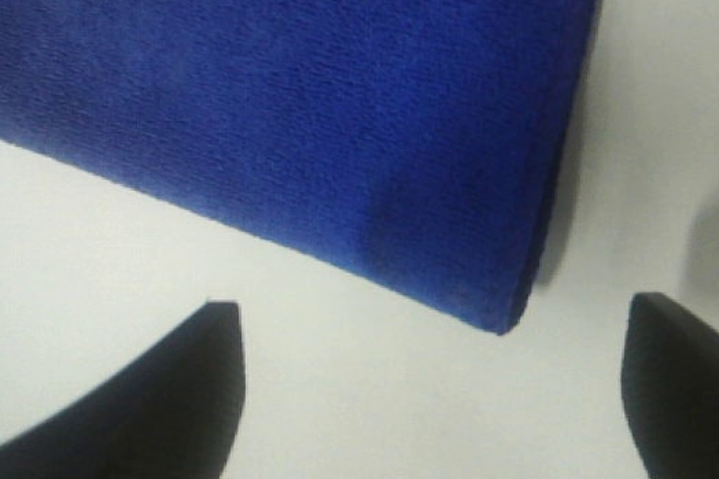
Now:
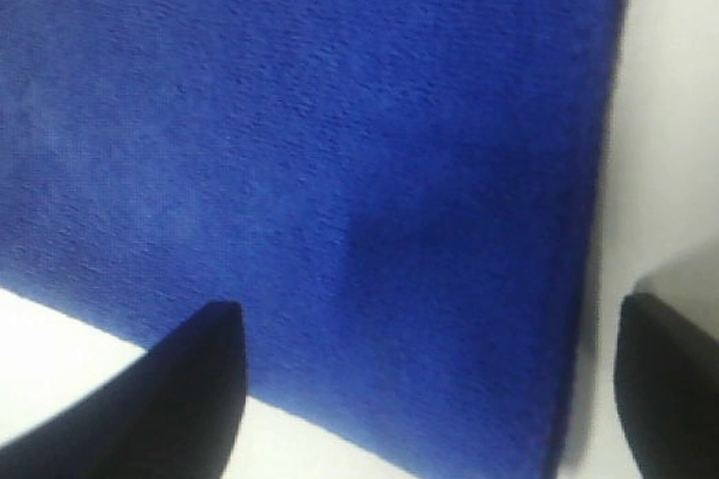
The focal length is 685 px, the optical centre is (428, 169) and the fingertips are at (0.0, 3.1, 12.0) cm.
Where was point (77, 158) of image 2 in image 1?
[66, 2]
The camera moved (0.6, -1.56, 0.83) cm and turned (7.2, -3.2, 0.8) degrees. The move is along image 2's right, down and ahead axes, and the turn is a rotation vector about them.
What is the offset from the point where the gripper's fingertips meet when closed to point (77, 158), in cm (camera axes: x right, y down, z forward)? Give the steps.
Same point in image 1: (66, 2)
Lens distortion: small
Without the rotation = (66, 2) rotated by (-7.2, 3.2, -0.8) degrees = (119, 99)
Disparity in y = 99 - 158 = -59 px
Pixels from centre = 99 - 169 = -70 px
Depth = (focal length · move down - pixels from centre · move ahead) / disparity = (685 · (-1.56) - (-70) · 0.83) / (-59) = (-1068.6 - (-58.1)) / (-59) = -1010.5 / (-59) = 17.1 cm
Right of the camera = (x - centre x) · depth / focal length = (77 - 428) · 17.1 / 685 = -8.8 cm
Down from the camera = (y - centre y) · depth / focal length = (158 - 169) · 17.1 / 685 = -0.3 cm
From the fingertips = (right, down, depth) - fingertips = (-8.8, -0.3, 17.1) - (0.0, 3.1, 12.0) = (-8.8, -3.4, 5.1) cm
Is that point where the fingertips would close? no
